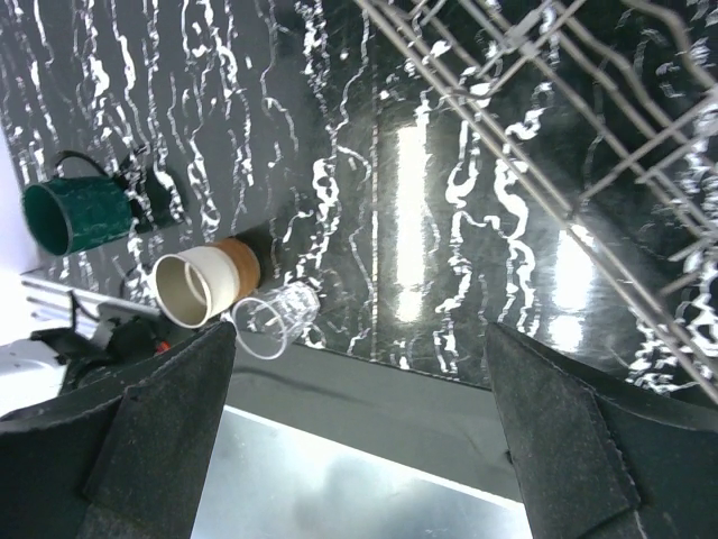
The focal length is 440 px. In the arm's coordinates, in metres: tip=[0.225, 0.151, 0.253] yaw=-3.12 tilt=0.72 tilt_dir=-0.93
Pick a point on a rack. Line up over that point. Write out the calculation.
Rack: at (514, 38)
Spot straight below the gripper: (498, 216)
Error right in the picture ~ 0.004 m
Error up in the picture ~ 0.128 m
Picture right, in the arm's axes = (cos(yaw), sin(yaw)) = (cos(-3.12), sin(-3.12)) = (-1.000, -0.022)
Picture up, in the arm's axes = (-sin(yaw), cos(yaw)) = (0.022, -1.000)
Move = error right * picture right + error up * picture up = 0.004 * (-1.000, -0.022) + 0.128 * (0.022, -1.000) = (-0.001, -0.128) m
Target = tip + move = (0.225, 0.151) + (-0.001, -0.128) = (0.224, 0.023) m
Length of the move = sqrt((-0.001)**2 + (-0.128)**2) = 0.128 m
Lined up to begin with (within 0.02 m)? 0.128 >= 0.02, so no
